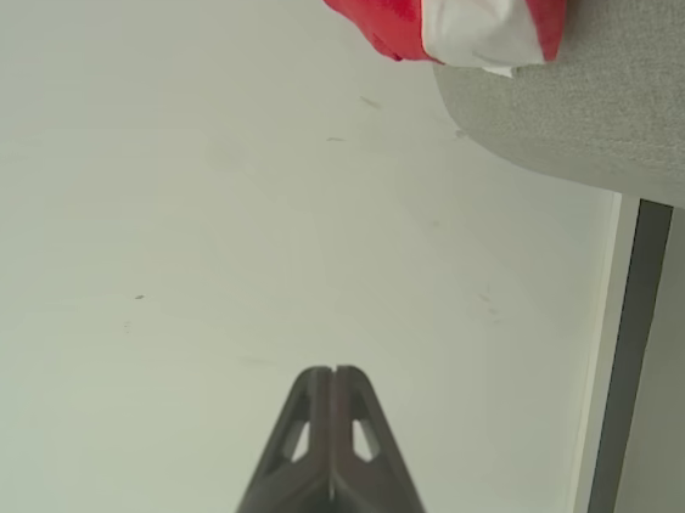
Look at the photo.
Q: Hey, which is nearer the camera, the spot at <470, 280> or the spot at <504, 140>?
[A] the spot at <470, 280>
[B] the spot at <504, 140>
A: [B] the spot at <504, 140>
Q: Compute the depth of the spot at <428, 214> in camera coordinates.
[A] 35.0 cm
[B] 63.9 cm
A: [B] 63.9 cm
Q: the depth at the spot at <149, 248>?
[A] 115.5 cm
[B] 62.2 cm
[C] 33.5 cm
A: [B] 62.2 cm
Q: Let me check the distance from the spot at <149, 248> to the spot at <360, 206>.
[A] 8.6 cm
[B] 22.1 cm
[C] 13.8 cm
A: [B] 22.1 cm
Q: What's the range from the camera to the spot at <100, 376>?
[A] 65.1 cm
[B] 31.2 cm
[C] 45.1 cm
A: [A] 65.1 cm
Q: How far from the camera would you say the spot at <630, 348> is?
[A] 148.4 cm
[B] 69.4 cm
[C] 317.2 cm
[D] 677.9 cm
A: [B] 69.4 cm
